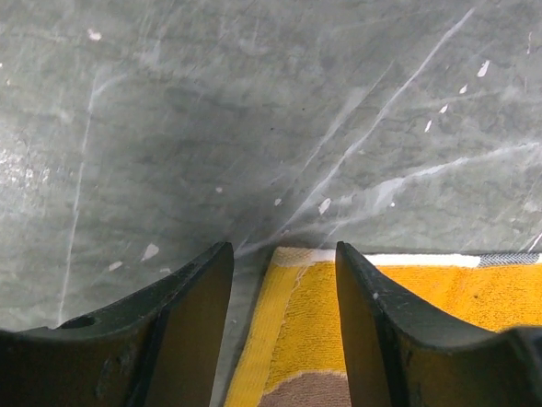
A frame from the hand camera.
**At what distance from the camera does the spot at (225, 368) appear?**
18.1 cm

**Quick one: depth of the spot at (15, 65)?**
10.9 cm

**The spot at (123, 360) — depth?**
6.1 cm

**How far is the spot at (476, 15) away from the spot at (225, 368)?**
17.7 cm

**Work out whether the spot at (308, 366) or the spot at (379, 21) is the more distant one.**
the spot at (308, 366)

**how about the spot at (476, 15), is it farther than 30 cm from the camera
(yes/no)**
no

